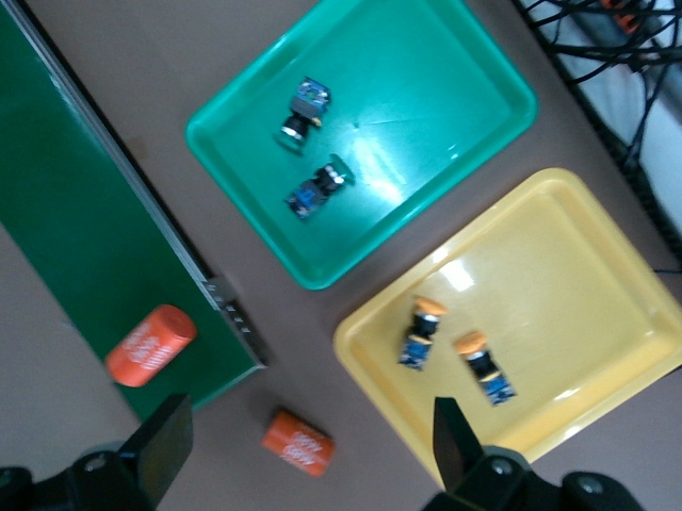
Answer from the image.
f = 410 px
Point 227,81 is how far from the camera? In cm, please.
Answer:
48.9 centimeters
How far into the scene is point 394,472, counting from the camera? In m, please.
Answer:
0.514 meters
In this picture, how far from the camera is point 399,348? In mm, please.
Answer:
502 millimeters
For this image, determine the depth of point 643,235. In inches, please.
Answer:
18.2 inches
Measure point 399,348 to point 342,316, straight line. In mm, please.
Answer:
79 millimeters
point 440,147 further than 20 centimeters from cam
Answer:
yes
